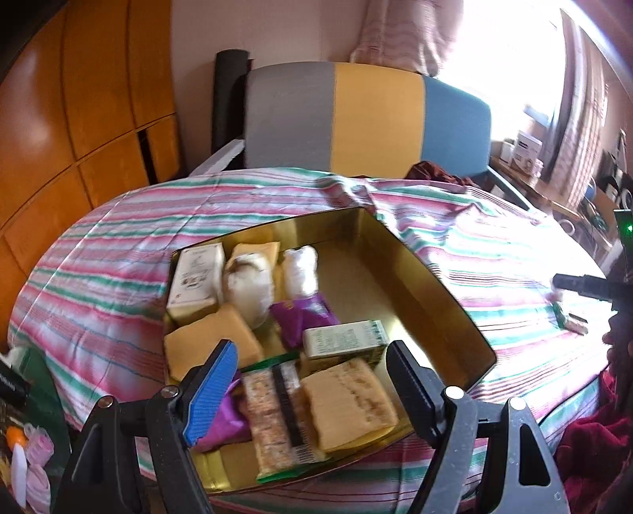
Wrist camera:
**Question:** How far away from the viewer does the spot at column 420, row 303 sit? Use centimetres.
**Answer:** Around 27.1 cm.

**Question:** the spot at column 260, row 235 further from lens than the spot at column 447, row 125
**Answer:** no

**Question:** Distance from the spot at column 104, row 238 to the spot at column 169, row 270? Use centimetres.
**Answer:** Around 33.6 cm, point to point.

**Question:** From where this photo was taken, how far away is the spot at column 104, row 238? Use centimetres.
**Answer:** About 38.9 cm.

